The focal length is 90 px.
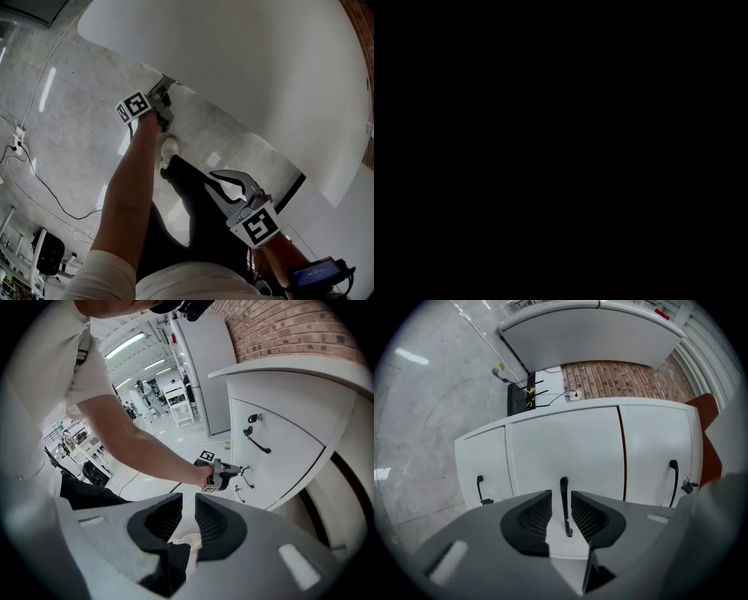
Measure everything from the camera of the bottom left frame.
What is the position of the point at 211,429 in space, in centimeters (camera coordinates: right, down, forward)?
(34.0, -28.2, 117.6)

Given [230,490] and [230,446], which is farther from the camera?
[230,446]

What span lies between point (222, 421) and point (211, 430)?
0.201 m

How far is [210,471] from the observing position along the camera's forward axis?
12.20 inches

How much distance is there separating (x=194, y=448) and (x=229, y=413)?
25.56 inches

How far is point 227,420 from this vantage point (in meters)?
1.088

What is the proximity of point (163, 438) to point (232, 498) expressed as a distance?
139.3 centimetres

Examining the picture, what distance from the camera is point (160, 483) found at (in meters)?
0.912

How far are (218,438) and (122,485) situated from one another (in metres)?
1.506

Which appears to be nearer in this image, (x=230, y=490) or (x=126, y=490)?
(x=230, y=490)

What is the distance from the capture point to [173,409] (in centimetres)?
156.0

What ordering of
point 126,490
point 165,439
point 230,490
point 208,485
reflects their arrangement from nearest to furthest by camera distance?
1. point 208,485
2. point 230,490
3. point 126,490
4. point 165,439

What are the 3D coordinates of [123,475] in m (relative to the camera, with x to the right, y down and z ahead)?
(-0.997, 0.395, 1.188)

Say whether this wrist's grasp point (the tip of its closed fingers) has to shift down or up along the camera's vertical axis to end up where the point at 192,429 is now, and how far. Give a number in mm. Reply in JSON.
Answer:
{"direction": "up", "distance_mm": 414}

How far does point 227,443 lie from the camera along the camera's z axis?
3.397 ft

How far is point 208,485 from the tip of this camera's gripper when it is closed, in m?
0.209

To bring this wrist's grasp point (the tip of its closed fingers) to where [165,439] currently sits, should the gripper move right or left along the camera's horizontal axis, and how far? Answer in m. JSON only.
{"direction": "left", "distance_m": 0.390}

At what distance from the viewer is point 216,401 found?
3.054ft

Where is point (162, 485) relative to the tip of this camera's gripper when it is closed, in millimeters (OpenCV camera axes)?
(-261, 318, 790)

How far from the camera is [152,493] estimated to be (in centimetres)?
84.6

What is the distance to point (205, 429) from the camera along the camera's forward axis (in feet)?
4.021

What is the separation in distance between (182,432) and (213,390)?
0.869 metres

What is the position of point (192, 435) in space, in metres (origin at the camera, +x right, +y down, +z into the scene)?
(0.078, -0.246, 1.416)

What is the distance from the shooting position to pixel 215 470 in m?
0.309

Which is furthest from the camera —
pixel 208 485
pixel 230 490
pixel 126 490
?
pixel 126 490

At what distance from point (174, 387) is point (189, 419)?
751 millimetres
